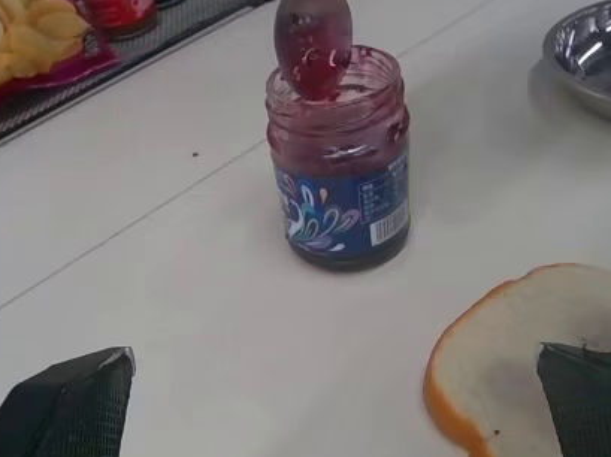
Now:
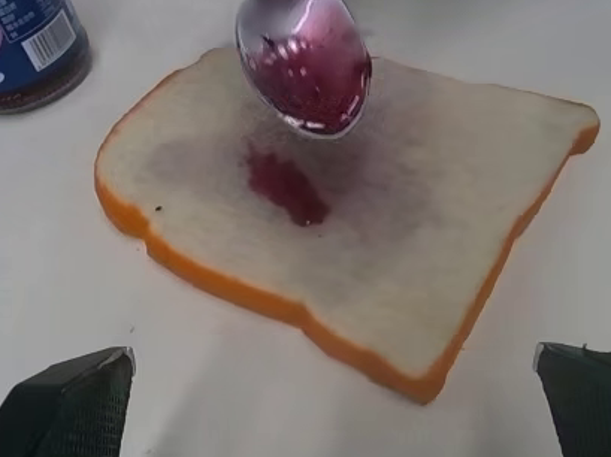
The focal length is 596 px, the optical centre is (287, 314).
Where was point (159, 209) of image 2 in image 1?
[497, 433]
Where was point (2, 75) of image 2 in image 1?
[343, 245]
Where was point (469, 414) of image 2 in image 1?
out of view
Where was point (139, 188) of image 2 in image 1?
[476, 404]
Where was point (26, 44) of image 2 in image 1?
[373, 225]
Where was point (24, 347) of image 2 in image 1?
out of view
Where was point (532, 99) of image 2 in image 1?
out of view
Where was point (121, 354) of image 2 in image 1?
on the gripper
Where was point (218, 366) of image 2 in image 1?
out of view
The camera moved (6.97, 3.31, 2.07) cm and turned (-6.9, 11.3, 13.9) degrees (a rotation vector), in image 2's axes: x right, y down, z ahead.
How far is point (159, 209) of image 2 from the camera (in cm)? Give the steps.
In image 1: (497, 433)
Lens distortion: small
Without the rotation = (497, 433) rotated by (6.9, -11.3, -13.9) degrees = (384, 320)
Parallax in x = 384 − 159 = 225 px
Pixels from centre = 384 − 287 = 97 px
Depth = (focal length × move right − pixels from centre × move ahead) ÷ parallax = (596 × 6.97 − 97 × 2.07) ÷ 225 = (4154.12 − 200.79) ÷ 225 = 3953.33 ÷ 225 = 17.6 cm
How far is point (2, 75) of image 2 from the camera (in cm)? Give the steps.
In image 1: (343, 245)
Lens distortion: small
Without the rotation = (343, 245) rotated by (6.9, -11.3, -13.9) degrees = (198, 174)
Parallax in x = 198 − 2 = 196 px
Pixels from centre = 198 − 287 = -89 px
Depth = (focal length × move right − pixels from centre × move ahead) ÷ parallax = (596 × 6.97 − (-89) × 2.07) ÷ 196 = (4154.12 − (-184.23)) ÷ 196 = 4338.35 ÷ 196 = 22.1 cm
